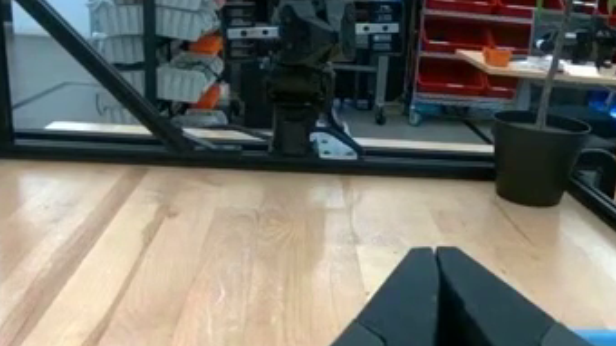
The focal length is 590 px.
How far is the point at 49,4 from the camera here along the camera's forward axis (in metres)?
0.70

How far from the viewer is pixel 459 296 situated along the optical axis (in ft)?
0.27

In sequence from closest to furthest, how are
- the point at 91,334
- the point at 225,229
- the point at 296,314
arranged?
1. the point at 91,334
2. the point at 296,314
3. the point at 225,229

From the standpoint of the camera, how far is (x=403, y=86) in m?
4.14

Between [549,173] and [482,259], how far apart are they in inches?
7.32

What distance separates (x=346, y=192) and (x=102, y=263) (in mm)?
289

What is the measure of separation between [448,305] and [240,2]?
0.53 meters

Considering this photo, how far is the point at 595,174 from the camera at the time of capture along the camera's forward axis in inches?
29.95

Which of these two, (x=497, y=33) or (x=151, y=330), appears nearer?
(x=151, y=330)

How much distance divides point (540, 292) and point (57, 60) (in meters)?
4.12

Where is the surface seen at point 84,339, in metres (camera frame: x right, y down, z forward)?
(-0.143, 0.108, 0.397)

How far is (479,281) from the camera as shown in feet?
0.28

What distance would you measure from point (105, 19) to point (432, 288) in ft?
8.77

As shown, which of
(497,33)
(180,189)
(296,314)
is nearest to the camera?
(296,314)

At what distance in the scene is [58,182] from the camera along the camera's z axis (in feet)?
2.19

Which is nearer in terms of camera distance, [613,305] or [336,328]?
[336,328]

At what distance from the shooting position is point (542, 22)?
3163mm

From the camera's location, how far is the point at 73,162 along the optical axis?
73.7 cm

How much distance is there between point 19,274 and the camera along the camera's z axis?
47.3 centimetres

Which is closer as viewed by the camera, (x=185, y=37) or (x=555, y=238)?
(x=555, y=238)

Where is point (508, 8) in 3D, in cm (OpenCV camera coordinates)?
(137.8, -113.3, 390.0)

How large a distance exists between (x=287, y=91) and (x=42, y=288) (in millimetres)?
370

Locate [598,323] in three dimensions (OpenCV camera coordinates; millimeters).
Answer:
(228, 118, 436)
